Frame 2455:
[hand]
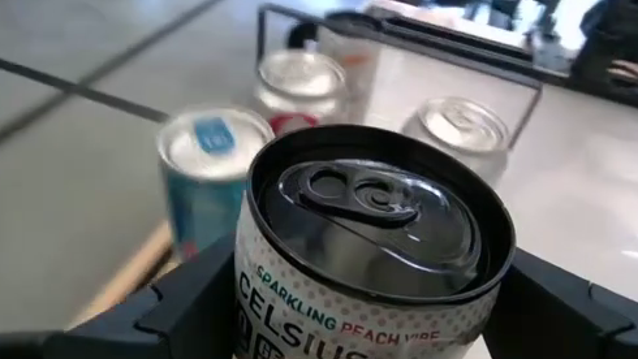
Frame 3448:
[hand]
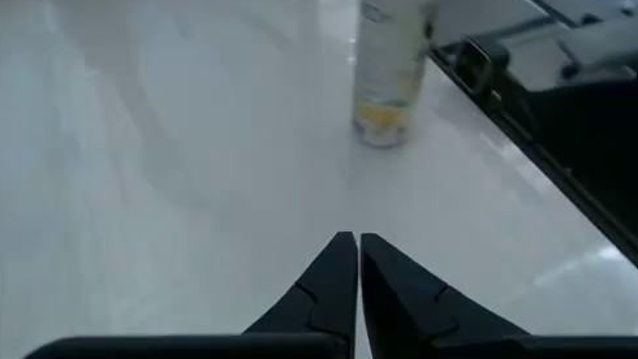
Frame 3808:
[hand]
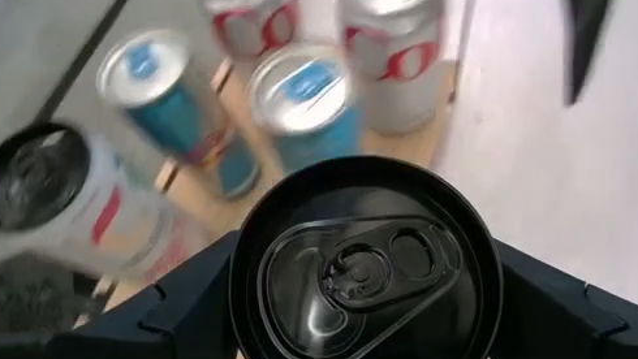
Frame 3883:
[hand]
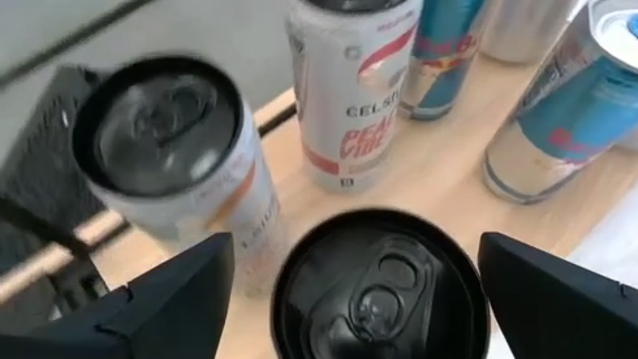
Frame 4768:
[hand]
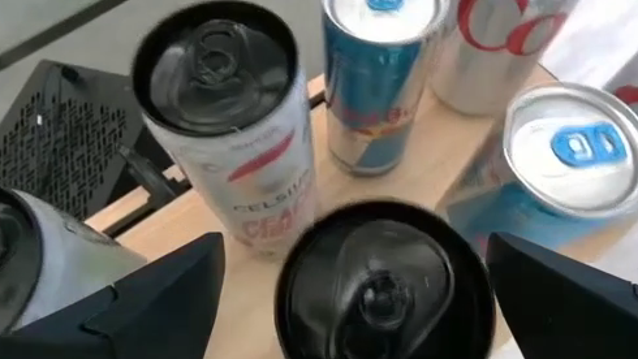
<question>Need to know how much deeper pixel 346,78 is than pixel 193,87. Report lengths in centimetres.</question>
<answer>The extra depth of pixel 346,78 over pixel 193,87 is 5.6 cm.</answer>
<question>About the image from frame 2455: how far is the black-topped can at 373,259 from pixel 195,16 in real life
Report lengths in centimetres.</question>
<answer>Pixel 195,16 and the black-topped can at 373,259 are 275.1 cm apart.</answer>
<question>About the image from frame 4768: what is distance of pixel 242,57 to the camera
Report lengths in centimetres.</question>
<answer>As far as I can tell, pixel 242,57 is 13.6 cm from the camera.</answer>
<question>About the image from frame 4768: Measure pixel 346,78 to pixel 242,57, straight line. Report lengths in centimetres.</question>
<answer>The Euclidean distance from pixel 346,78 to pixel 242,57 measures 6.4 cm.</answer>
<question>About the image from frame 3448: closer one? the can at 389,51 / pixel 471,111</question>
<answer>Between the can at 389,51 and pixel 471,111, the lens is nearest to the can at 389,51.</answer>
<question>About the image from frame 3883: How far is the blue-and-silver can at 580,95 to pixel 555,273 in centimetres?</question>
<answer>The straight-line distance between the blue-and-silver can at 580,95 and pixel 555,273 is 13.6 cm.</answer>
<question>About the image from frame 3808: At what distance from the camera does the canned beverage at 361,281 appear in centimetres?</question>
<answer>The picture puts the canned beverage at 361,281 at a depth of 8.8 cm.</answer>
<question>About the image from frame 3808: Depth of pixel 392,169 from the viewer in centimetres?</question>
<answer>The camera depth at pixel 392,169 is 9.6 cm.</answer>
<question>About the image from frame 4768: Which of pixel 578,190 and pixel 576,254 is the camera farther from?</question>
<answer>Of pixel 578,190 and pixel 576,254, the more distant from the viewpoint is pixel 576,254.</answer>
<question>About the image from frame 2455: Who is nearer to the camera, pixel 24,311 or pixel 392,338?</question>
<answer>Of pixel 24,311 and pixel 392,338, nearest the camera position is pixel 392,338.</answer>
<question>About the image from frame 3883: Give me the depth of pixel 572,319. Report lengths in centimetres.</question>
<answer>The estimated depth of pixel 572,319 from the camera is 7.3 cm.</answer>
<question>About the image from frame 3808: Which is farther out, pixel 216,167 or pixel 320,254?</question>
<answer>From the camera's viewpoint, the farther of pixel 216,167 and pixel 320,254 is pixel 216,167.</answer>
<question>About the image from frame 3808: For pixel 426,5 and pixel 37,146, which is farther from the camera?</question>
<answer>Looking at pixel 426,5 and pixel 37,146, the one further back is pixel 426,5.</answer>
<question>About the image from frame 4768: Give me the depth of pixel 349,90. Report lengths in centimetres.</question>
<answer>From the lens, pixel 349,90 is about 19.6 cm away.</answer>
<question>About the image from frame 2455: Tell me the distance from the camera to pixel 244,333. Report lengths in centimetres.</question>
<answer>Measured from the camera, pixel 244,333 is 8.4 cm away.</answer>
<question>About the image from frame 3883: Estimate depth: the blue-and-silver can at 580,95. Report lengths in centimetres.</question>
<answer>The distance from the camera to the blue-and-silver can at 580,95 is 18.2 cm.</answer>
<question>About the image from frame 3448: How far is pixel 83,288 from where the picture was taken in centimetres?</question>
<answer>The depth of pixel 83,288 is 30.5 cm.</answer>
